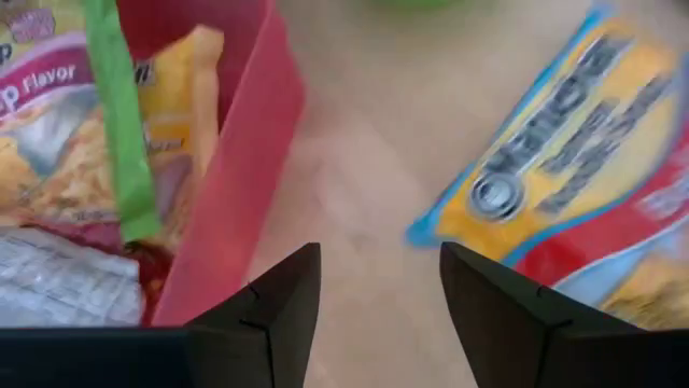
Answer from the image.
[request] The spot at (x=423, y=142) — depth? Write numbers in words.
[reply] Nineteen centimetres.
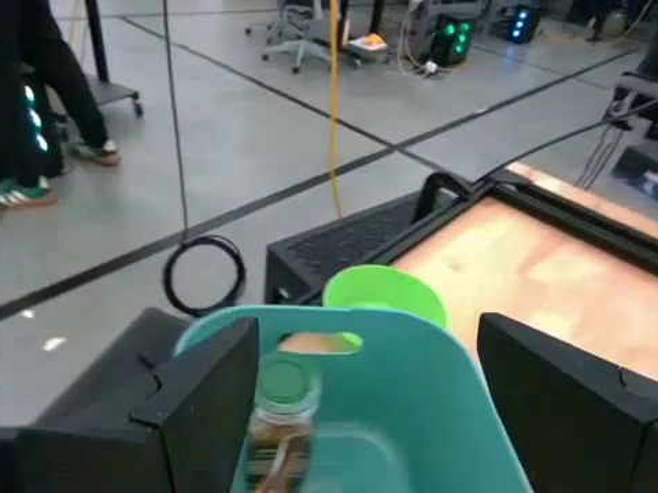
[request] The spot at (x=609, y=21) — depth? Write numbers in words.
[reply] Five hundred fifty centimetres.
